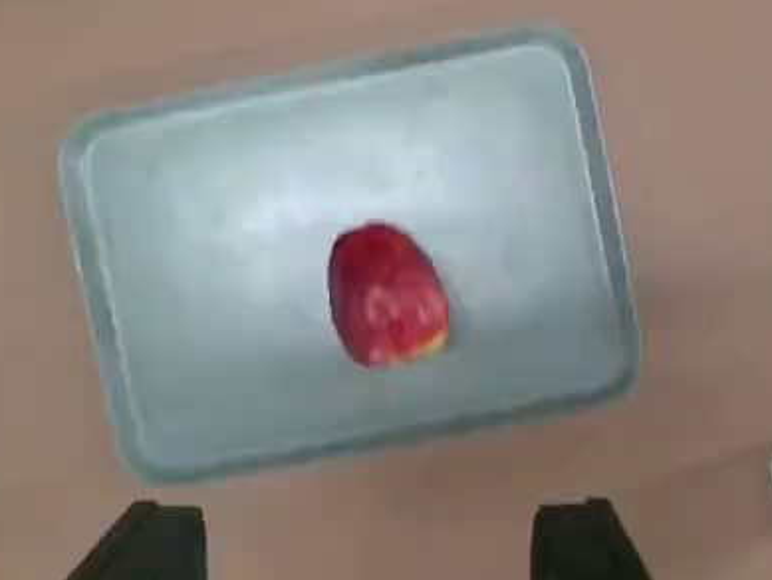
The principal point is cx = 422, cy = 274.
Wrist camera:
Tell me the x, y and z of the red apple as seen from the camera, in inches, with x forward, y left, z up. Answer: (17.2, 0.8, -0.5)
